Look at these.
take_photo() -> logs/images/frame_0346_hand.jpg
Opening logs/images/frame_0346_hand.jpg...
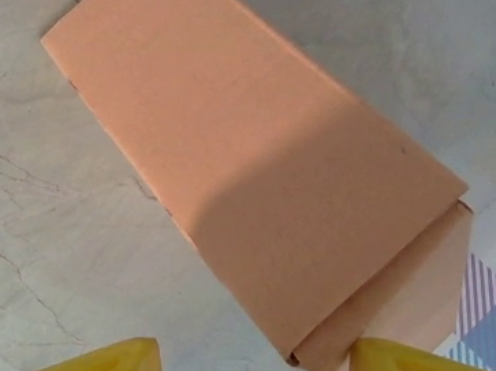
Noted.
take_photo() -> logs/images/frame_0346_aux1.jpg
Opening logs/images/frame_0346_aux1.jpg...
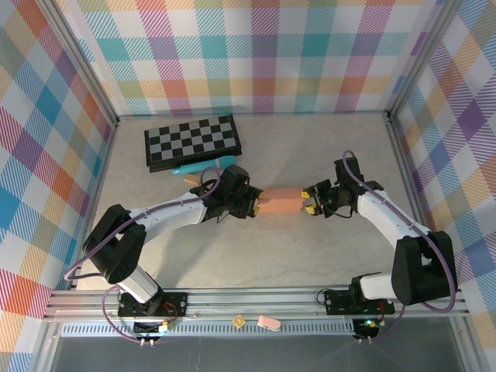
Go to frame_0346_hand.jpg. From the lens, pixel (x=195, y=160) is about 10.5 cm away.
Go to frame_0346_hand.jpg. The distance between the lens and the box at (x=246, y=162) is 10.1 cm.
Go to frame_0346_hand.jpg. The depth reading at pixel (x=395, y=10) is 22.6 cm.
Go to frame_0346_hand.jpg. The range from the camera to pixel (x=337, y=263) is 8.8 cm.
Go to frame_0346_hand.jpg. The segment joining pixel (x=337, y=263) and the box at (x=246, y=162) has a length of 2.6 cm.
